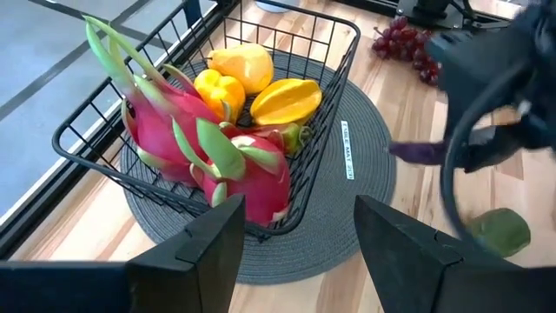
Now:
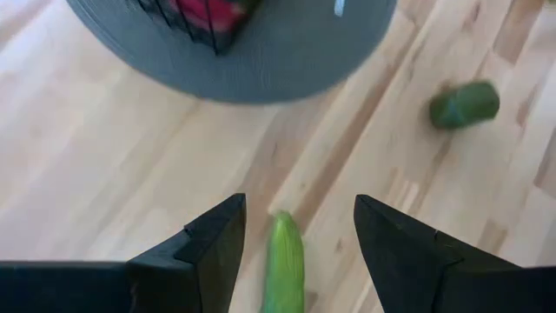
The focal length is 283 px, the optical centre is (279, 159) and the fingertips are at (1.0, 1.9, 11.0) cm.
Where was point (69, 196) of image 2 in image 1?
out of view
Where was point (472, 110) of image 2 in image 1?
[504, 241]
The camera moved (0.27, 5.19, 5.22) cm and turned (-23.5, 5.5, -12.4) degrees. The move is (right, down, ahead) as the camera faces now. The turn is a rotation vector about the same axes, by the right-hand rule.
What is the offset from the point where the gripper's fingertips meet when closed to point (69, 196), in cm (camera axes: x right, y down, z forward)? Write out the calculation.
In image 1: out of view, so can't triangulate
Estimated depth ≈ 23.4 cm
Right of the camera ≈ -17.7 cm
Down from the camera ≈ 3.1 cm
From the fingertips = (right, down, depth) − fingertips = (-17.7, 3.1, 23.4) − (1.0, 1.9, 11.0) = (-18.7, 1.2, 12.4) cm
Is that point where the fingertips would close? no
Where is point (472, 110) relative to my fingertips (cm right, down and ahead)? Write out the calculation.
In image 1: (504, 241)
Lens distortion: small
Corrected for the turn = (504, 241) rotated by (23.5, -5.5, 12.4) degrees = (443, 160)
Parallax in y = 160 − 110 = 50 px
Pixels from centre = 160 − 159 = 1 px
Depth = (focal length × move down − pixels from centre × move ahead) / parallax = (283 × 5.19 − 1 × 5.22) / 50 = (1468.77 − 5.22) / 50 = 1463.55 / 50 = 29.3 cm
Right of the camera ≈ 20.3 cm
Down from the camera ≈ -5.1 cm
From the fingertips = (right, down, depth) − fingertips = (20.3, -5.1, 29.3) − (1.0, 1.9, 11.0) = (19.3, -7.0, 18.3) cm
Is that point where the fingertips would close? no
